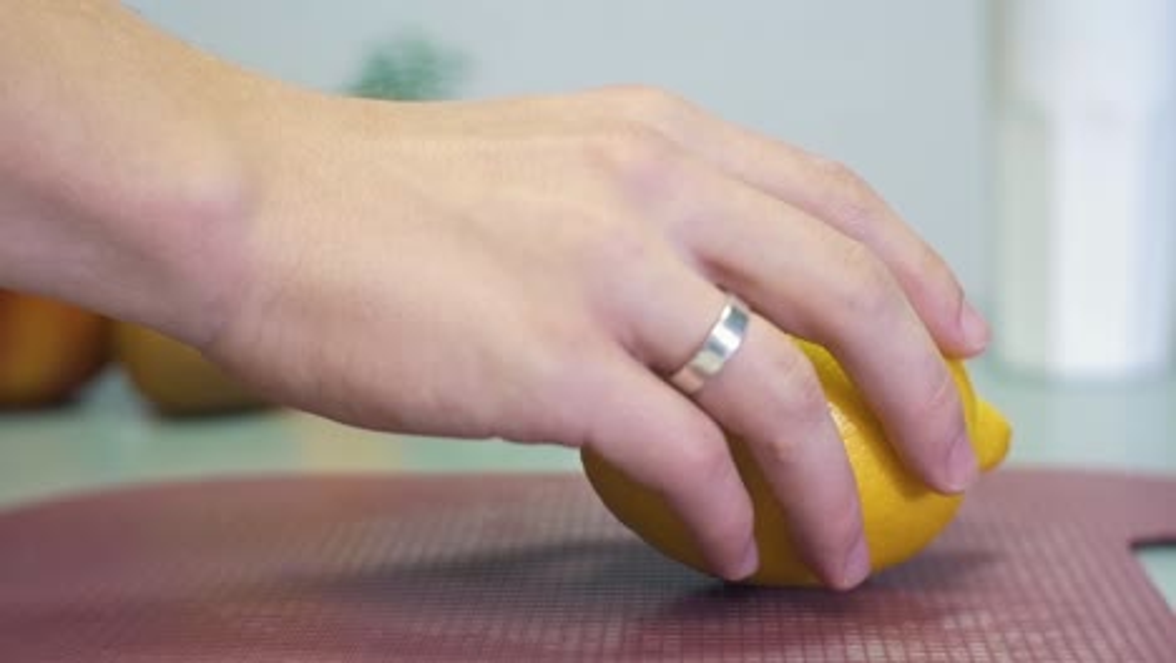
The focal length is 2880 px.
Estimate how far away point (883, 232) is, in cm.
61.3
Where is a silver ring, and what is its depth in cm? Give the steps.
Location: (714, 347)
Endpoints: (684, 393), (745, 305)
Apparent size = √((745 − 684)² + (393 − 305)²) = 107 px
Physical size ≈ 2.1 cm
Distance = focal length × physical size ÷ apparent size = 2880 × 2.1 ÷ 107 = 56.5 cm
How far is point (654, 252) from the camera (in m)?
0.563
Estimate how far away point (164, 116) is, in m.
0.562
